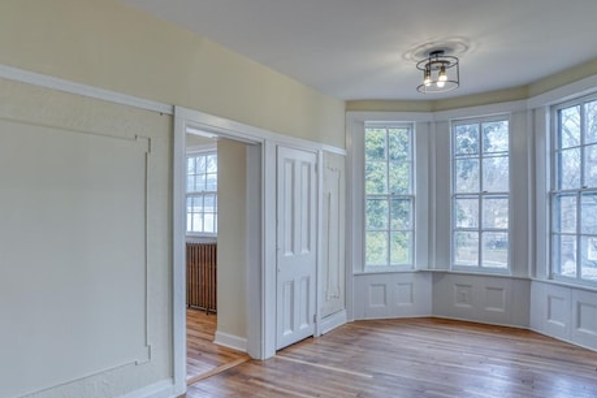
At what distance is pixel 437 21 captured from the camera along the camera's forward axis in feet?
10.5

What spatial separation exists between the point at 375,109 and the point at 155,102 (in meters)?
3.28

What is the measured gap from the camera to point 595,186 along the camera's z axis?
4428 mm

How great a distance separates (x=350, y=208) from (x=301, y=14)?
278 cm

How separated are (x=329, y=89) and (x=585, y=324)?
11.6 feet

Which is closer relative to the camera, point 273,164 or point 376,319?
point 273,164

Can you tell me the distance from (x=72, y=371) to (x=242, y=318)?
76.0 inches

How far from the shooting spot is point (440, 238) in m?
5.58

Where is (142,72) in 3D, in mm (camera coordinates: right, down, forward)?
(-1071, -865, 2839)

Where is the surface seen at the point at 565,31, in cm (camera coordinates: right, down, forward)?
(204, -129, 353)

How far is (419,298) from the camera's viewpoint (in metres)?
5.63

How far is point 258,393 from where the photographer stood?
10.3 ft

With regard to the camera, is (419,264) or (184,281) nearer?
(184,281)

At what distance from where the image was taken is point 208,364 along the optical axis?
12.1 ft

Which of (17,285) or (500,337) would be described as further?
(500,337)

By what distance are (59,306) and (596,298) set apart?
15.3 feet

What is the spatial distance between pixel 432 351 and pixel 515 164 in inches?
96.1

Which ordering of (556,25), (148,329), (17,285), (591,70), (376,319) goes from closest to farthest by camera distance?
(17,285)
(148,329)
(556,25)
(591,70)
(376,319)

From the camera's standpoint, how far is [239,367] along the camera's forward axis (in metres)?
3.67

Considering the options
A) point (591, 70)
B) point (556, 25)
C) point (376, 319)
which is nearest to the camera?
point (556, 25)

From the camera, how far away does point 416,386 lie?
3.33m

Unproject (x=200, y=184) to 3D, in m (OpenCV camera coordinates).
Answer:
(-1.51, -0.23, 6.39)

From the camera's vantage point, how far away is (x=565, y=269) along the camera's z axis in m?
4.75
